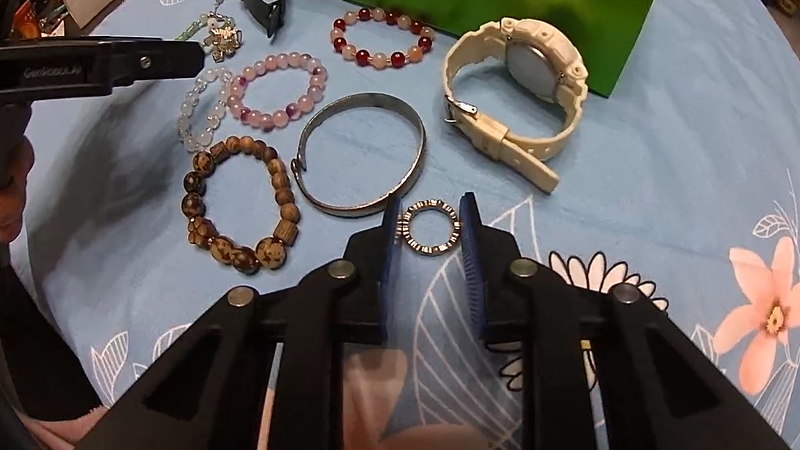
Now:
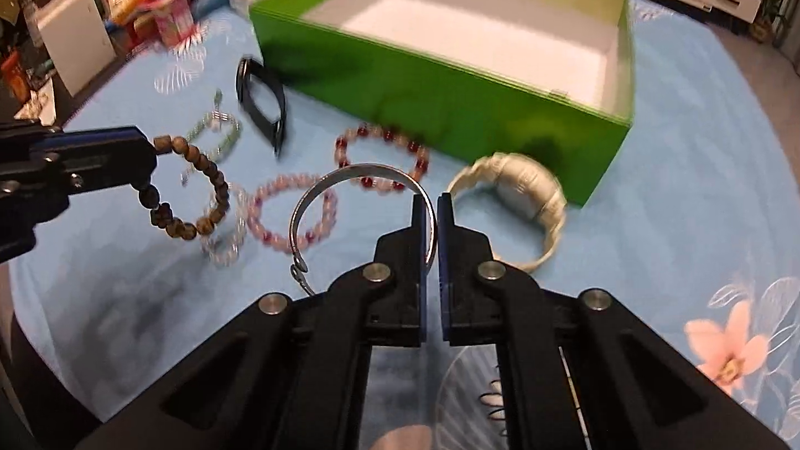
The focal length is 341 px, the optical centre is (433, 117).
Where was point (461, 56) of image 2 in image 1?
out of view
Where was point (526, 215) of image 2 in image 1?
[543, 92]
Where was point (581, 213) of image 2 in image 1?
[607, 104]
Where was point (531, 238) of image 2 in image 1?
[548, 122]
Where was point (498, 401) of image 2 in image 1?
hidden
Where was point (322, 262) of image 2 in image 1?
[300, 138]
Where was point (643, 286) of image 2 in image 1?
[681, 195]
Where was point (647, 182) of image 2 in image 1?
[678, 86]
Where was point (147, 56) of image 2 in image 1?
out of view
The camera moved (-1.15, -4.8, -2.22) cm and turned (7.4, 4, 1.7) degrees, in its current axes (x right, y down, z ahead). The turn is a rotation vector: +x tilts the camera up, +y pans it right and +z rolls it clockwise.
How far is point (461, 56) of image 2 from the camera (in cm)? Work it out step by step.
In image 1: out of view, so can't triangulate
Estimated depth ≈ 31.0 cm
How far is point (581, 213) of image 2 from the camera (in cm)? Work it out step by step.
In image 1: (607, 104)
Lens distortion: too large to triangulate
Estimated depth ≈ 19.3 cm
